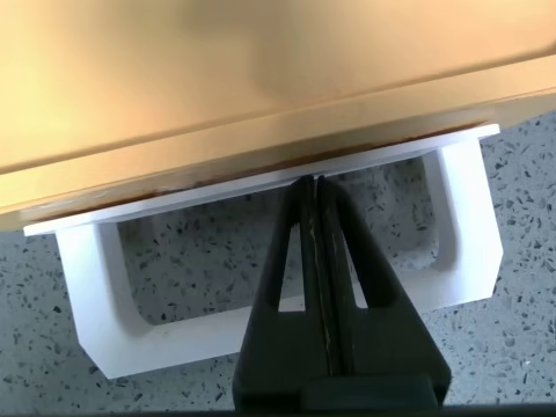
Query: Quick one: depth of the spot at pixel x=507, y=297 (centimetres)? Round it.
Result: 16 centimetres.
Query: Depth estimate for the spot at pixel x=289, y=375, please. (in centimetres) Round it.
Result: 8 centimetres.
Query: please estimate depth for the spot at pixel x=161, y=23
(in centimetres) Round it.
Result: 9 centimetres.
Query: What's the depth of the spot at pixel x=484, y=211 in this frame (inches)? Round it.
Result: 5 inches.
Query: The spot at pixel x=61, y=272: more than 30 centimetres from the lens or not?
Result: No.
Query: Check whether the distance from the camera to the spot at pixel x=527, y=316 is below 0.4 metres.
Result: Yes.
